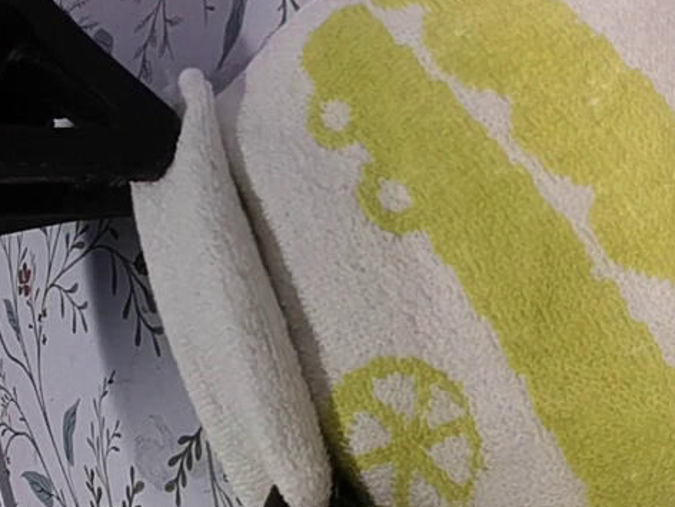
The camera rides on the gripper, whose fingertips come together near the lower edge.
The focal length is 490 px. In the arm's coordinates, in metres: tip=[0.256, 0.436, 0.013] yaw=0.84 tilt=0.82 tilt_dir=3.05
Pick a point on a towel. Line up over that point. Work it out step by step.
Towel: pixel (454, 238)
Going straight down, the gripper lands at: (312, 500)
Error right in the image ≈ 0.035 m
Error up in the image ≈ 0.050 m
Image right, in the arm's axes = (cos(yaw), sin(yaw)) = (cos(0.84), sin(0.84)) = (0.667, 0.745)
Image up, in the arm's axes = (-sin(yaw), cos(yaw)) = (-0.745, 0.667)
Move = error right × image right + error up × image up = 0.035 × (0.667, 0.745) + 0.050 × (-0.745, 0.667) = (-0.014, 0.059) m
Goal = tip + move = (0.256, 0.436) + (-0.014, 0.059) = (0.242, 0.495) m
Distance to move = √((-0.014)² + 0.059²) = 0.061 m
Lined up before the move (within 0.02 m)? 0.061 ≥ 0.02, so no
